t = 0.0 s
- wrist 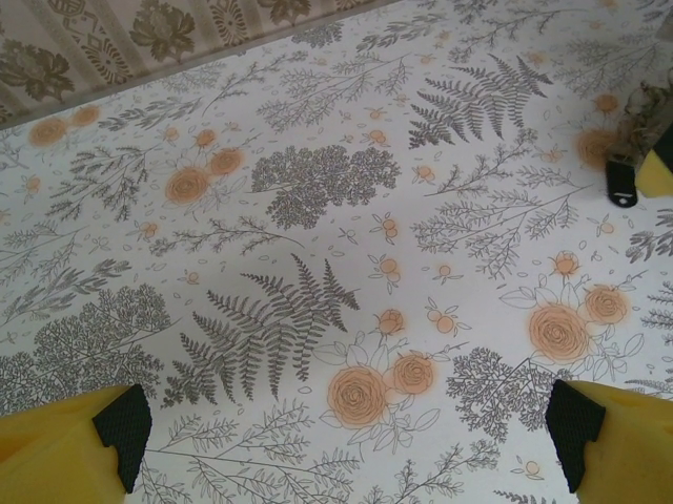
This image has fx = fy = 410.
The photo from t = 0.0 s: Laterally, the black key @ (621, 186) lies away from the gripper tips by 22.2 cm right.
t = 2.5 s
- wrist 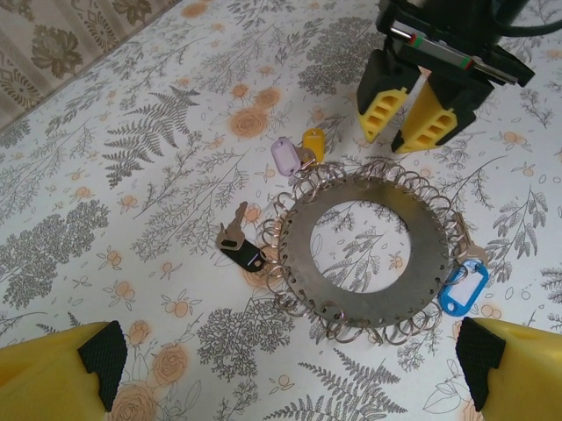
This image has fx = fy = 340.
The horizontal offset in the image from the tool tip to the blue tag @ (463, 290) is 13.6 cm right.
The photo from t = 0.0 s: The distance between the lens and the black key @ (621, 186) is 32.4 cm.
